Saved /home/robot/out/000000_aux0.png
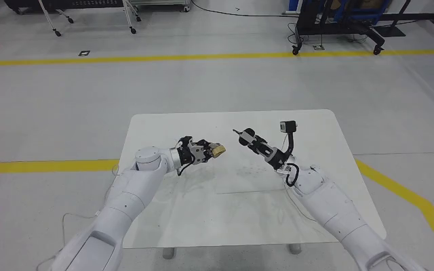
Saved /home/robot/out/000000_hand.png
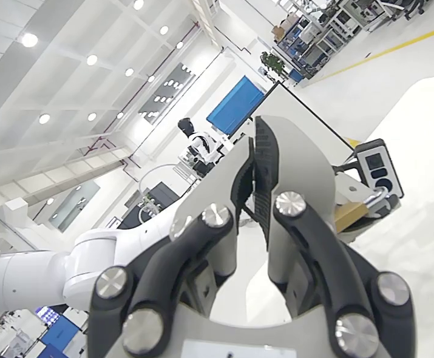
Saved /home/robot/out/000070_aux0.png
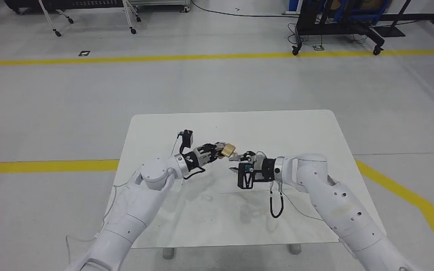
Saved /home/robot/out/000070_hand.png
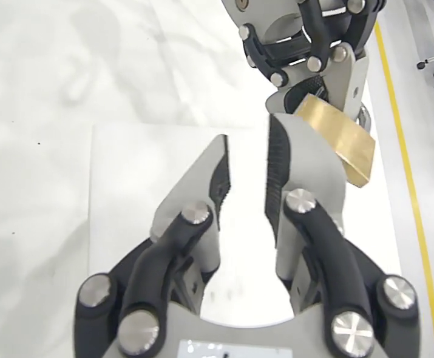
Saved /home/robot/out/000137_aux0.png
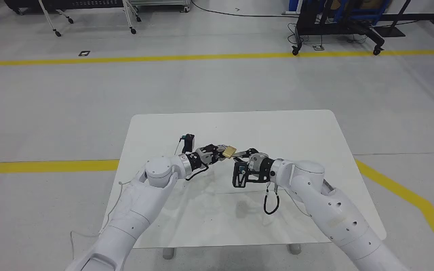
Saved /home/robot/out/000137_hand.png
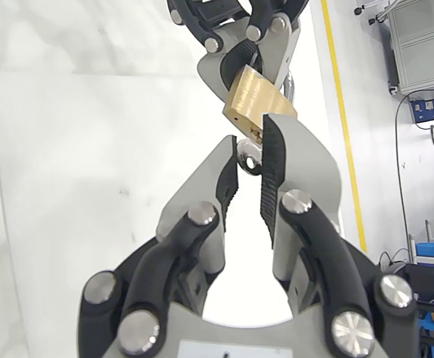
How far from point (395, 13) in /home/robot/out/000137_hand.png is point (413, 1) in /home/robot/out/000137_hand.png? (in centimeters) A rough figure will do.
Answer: 18 cm
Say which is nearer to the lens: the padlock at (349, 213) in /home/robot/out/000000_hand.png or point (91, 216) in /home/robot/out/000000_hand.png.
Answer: the padlock at (349, 213) in /home/robot/out/000000_hand.png
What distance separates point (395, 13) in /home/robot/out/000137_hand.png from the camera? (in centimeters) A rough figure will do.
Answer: 254 cm
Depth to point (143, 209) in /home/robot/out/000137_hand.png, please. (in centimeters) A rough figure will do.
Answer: 24 cm
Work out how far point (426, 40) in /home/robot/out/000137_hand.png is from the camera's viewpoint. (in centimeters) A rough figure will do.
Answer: 240 cm
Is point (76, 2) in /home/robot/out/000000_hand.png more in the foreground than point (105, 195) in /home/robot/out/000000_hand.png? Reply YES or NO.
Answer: YES
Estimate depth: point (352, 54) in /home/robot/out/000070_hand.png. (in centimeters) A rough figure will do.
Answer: 13 cm
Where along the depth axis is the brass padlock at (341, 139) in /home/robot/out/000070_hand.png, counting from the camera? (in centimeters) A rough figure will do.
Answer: 14 cm
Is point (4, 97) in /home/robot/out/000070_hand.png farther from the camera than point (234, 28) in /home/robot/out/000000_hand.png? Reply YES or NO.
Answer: NO
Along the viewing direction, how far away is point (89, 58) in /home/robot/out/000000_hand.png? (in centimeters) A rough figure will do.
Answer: 442 cm
